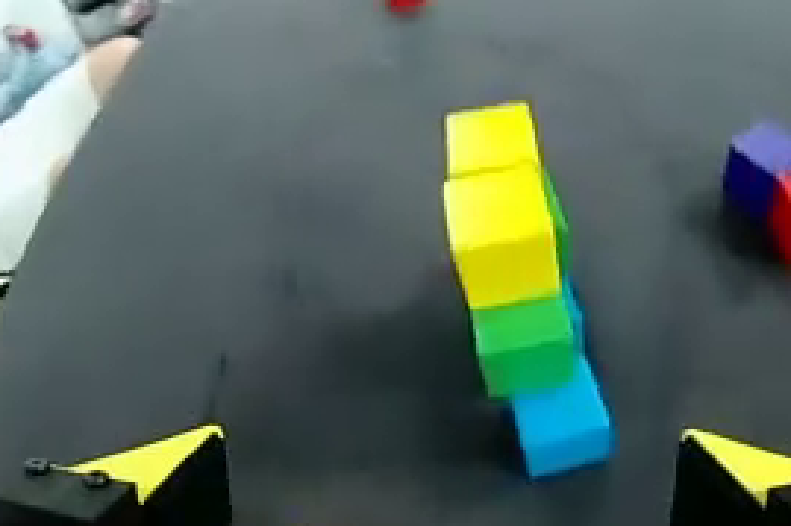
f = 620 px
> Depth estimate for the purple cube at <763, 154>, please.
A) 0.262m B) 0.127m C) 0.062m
A)
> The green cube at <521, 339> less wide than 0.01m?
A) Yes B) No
B)
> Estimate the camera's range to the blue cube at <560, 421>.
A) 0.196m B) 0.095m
A)
